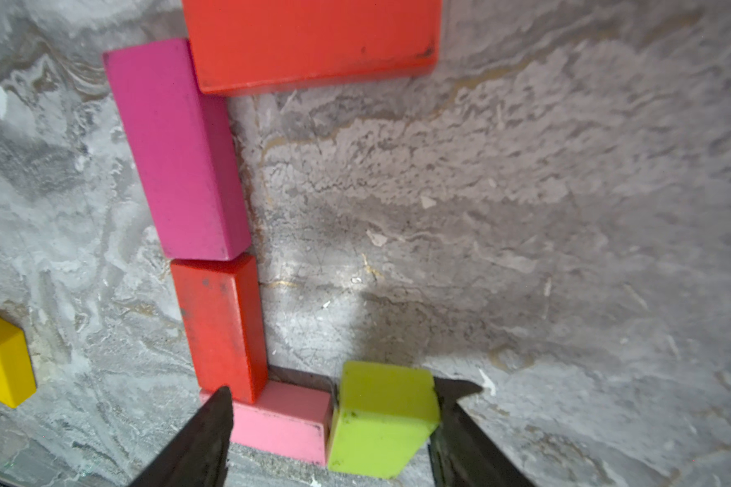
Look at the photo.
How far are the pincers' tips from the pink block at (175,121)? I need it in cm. 9.6 centimetres.
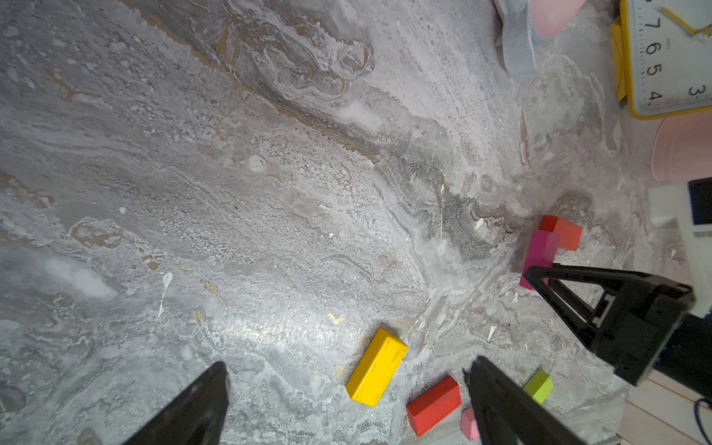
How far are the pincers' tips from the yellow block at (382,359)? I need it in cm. 13.5 centimetres.
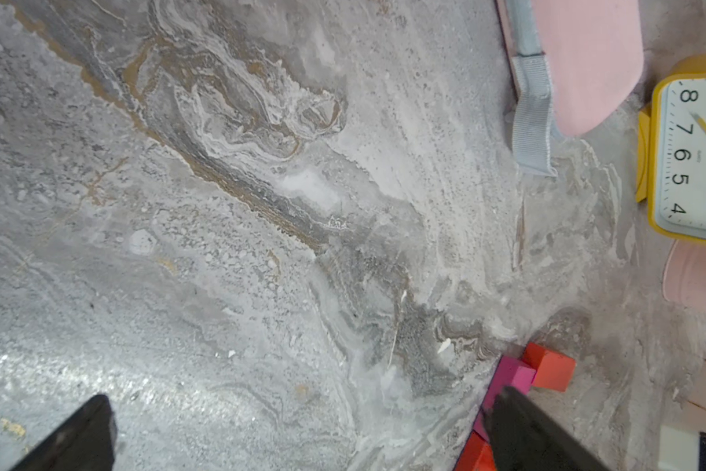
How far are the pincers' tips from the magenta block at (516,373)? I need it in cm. 27.2 centimetres.
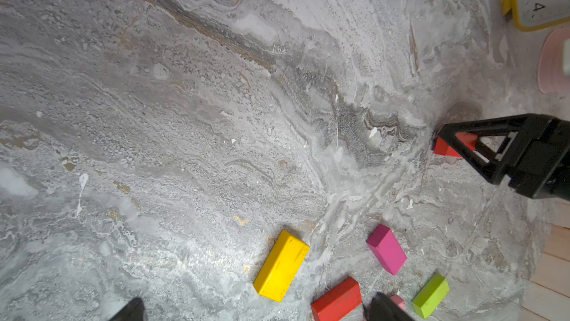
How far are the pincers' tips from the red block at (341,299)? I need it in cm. 21.0 centimetres.
